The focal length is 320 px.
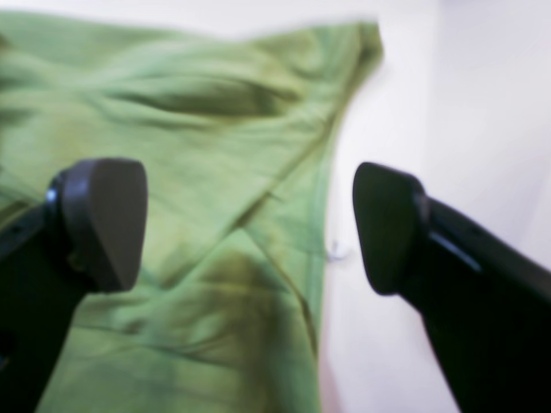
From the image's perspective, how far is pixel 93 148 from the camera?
0.158m

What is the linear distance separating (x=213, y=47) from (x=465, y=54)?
0.162m

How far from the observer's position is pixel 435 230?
0.231 feet

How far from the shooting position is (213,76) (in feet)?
0.549

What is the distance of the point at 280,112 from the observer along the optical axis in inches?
7.29

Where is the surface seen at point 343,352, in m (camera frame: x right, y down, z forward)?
(0.038, 0.084, 0.183)

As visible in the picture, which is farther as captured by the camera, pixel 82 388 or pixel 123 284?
pixel 82 388

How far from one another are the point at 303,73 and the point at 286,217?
3.37 inches

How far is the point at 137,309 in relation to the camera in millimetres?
158

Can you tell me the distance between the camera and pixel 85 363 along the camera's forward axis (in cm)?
15.3

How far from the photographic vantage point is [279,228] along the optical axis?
0.588ft

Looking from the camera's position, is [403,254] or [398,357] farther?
[398,357]

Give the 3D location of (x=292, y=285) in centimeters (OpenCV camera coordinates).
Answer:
(0.9, 4.5, 17.9)

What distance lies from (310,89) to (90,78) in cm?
12.4

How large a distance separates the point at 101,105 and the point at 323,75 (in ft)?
0.418

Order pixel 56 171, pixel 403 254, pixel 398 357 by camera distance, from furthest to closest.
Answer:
pixel 398 357, pixel 56 171, pixel 403 254

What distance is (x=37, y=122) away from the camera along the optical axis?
151mm

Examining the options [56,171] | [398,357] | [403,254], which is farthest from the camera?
[398,357]

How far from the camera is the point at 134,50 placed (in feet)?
0.565

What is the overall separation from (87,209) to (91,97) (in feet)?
0.423

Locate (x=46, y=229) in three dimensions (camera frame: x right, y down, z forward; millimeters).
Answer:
(-49, 5, 63)

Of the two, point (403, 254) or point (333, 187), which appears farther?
point (333, 187)

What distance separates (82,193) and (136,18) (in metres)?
0.159
